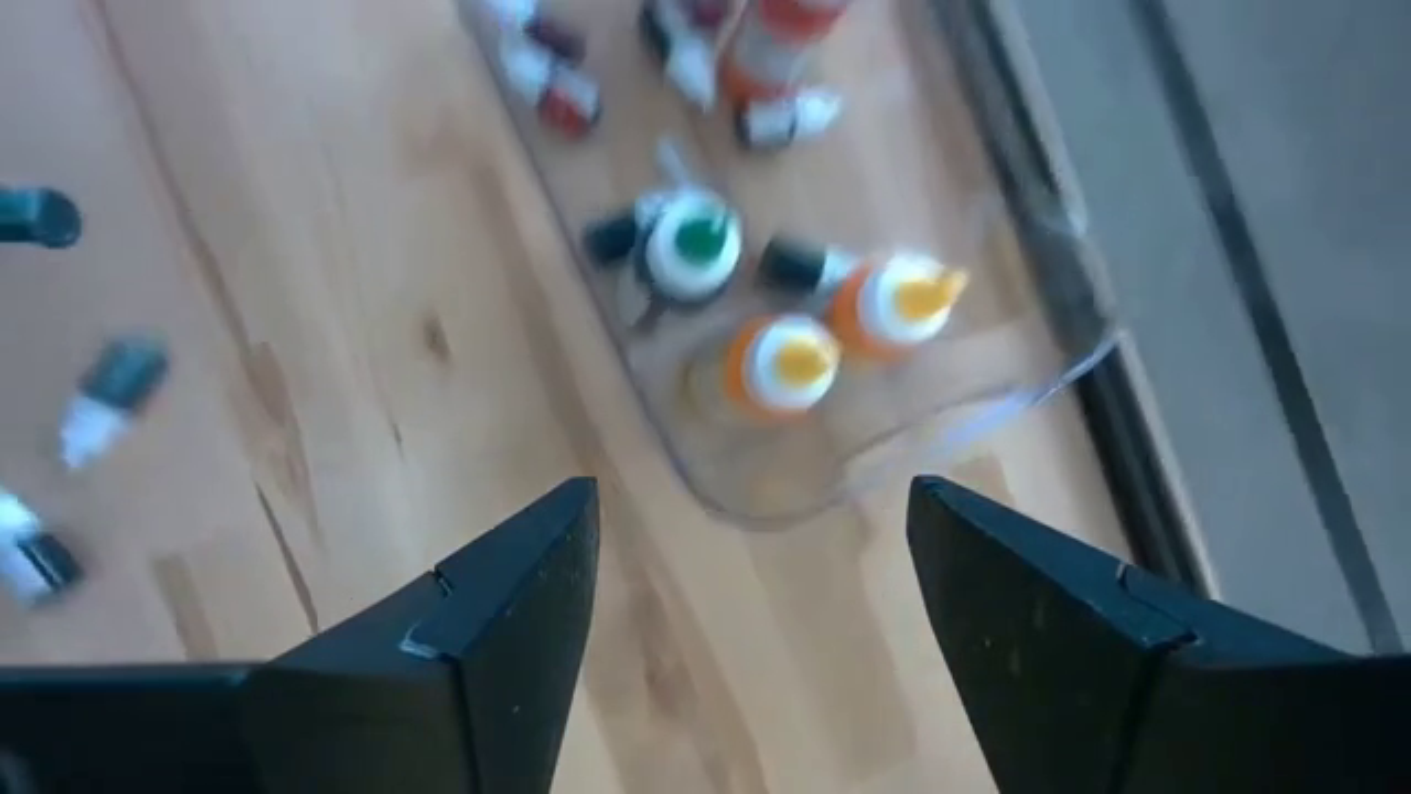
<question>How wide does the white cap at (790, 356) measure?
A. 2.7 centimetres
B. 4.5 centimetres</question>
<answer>A</answer>
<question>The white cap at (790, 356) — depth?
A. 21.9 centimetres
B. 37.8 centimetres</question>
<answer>A</answer>
